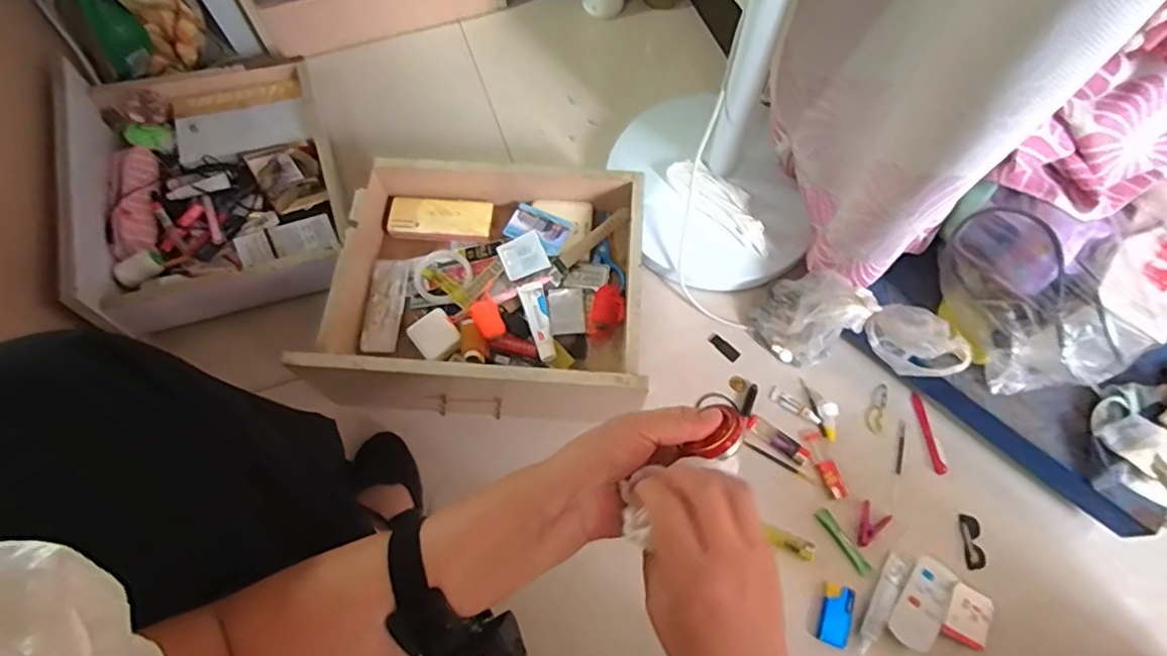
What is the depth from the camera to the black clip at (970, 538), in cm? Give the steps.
Opposite edges: (967, 514), (977, 570)
True span across the line of sight ≈ 6.9 cm
Span in pixels = √((977 - 967)² + (570 - 514)²) = 57 px
Focal length ≈ 590 px
Depth = focal length × true span / span in pixels = 590 × 6.9 / 57 = 71.4 cm
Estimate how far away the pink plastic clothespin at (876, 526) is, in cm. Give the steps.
Opposite edges: (884, 514), (863, 548)
True span across the line of sight ≈ 4.8 cm
Span in pixels = √((884 - 863)² + (548 - 514)²) = 40 px
Depth = focal length × true span / span in pixels = 590 × 4.8 / 40 = 70.8 cm
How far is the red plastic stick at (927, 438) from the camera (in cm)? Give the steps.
Opposite edges: (915, 392), (942, 475)
True span across the line of sight ≈ 11.2 cm
Span in pixels = √((942 - 915)² + (475 - 392)²) = 87 px
Depth = focal length × true span / span in pixels = 590 × 11.2 / 87 = 76.0 cm
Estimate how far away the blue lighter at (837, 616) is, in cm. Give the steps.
Opposite edges: (843, 586), (831, 647)
True span across the line of sight ≈ 7.1 cm
Span in pixels = √((843 - 831)² + (647 - 586)²) = 62 px
Depth = focal length × true span / span in pixels = 590 × 7.1 / 62 = 67.6 cm
